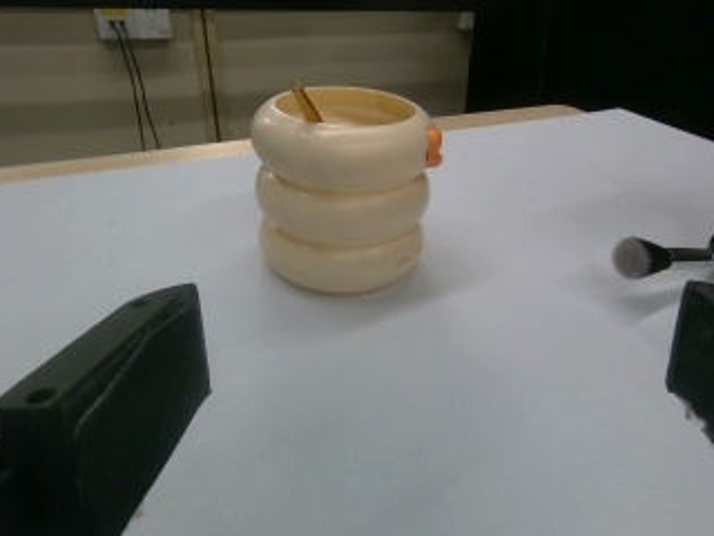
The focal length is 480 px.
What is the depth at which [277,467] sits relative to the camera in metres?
0.193

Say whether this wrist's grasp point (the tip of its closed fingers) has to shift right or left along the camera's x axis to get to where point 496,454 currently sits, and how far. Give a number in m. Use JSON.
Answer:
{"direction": "right", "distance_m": 0.041}

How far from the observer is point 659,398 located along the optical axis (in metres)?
0.226

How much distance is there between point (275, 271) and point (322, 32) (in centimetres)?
141.4

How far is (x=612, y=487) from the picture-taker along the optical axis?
0.614 ft

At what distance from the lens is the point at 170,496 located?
18.2cm

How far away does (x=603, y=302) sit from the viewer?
289 mm

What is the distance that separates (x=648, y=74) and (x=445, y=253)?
1132 mm

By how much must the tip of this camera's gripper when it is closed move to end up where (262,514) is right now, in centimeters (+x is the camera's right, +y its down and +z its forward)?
(-5.2, 8.3, 6.5)

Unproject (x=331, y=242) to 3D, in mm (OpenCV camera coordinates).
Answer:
(-13, -14, 261)

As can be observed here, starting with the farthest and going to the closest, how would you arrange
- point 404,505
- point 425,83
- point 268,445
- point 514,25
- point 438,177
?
point 425,83
point 514,25
point 438,177
point 268,445
point 404,505

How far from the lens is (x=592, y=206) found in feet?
1.304

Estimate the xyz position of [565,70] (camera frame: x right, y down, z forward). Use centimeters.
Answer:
(61.6, -58.2, 137.8)

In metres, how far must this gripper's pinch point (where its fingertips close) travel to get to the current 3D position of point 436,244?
0.230

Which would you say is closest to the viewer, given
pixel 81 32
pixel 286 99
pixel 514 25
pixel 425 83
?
pixel 286 99

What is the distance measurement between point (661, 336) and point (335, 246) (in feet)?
0.630

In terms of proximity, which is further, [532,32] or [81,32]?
[532,32]

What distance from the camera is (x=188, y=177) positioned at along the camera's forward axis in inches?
16.04

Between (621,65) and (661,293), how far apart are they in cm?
115.4

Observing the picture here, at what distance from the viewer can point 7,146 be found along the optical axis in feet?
4.101

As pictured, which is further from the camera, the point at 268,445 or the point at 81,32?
the point at 81,32

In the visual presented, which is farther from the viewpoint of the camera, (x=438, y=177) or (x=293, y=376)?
(x=438, y=177)

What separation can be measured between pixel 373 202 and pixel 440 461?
0.422 feet

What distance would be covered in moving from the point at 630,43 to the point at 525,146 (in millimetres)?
921

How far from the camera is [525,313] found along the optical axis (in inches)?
10.89

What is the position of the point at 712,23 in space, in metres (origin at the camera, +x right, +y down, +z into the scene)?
(0.755, -0.519, 0.969)

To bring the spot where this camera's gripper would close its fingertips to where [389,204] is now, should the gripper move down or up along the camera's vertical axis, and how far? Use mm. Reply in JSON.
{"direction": "up", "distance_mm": 40}
